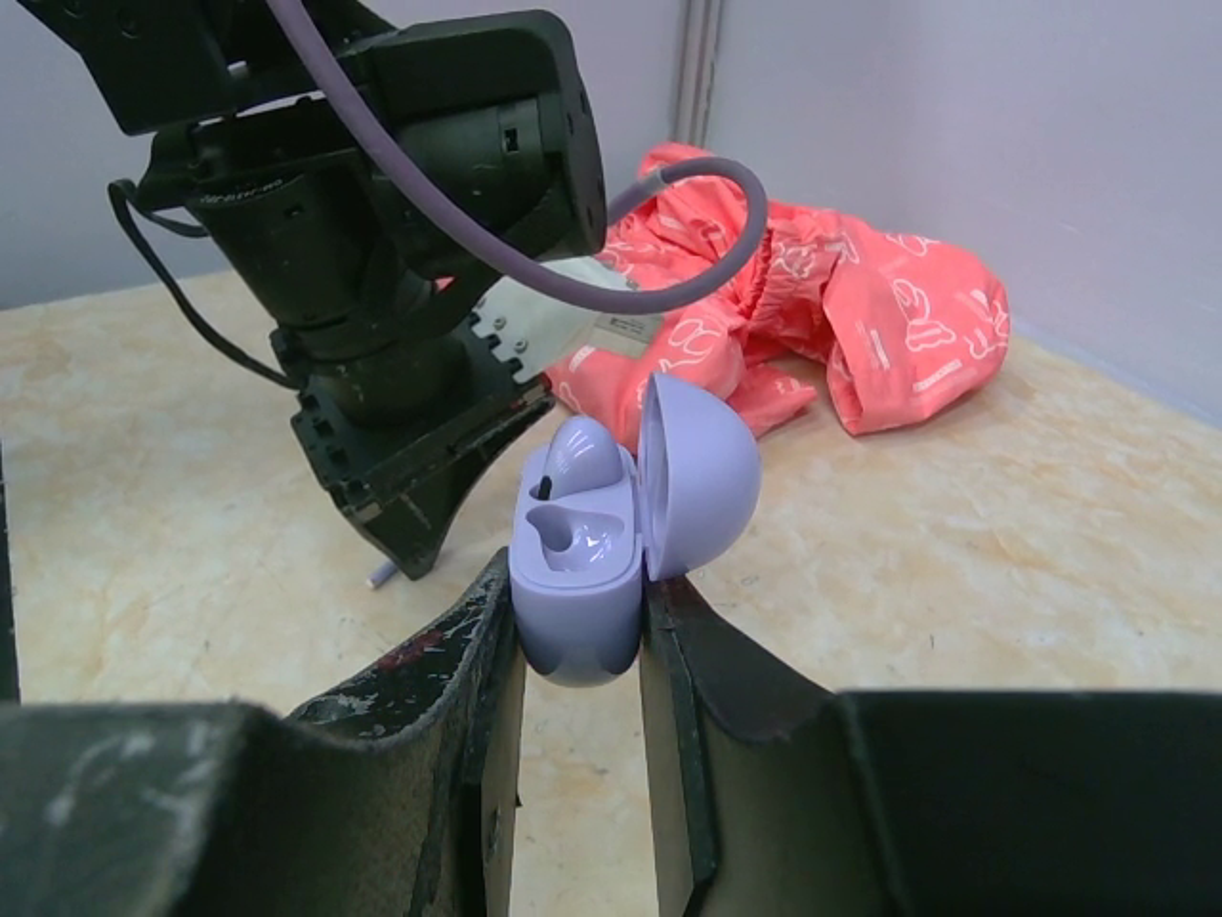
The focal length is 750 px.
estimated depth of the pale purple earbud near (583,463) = 127 millimeters
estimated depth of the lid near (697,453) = 109 millimeters
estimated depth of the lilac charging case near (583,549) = 116 millimeters
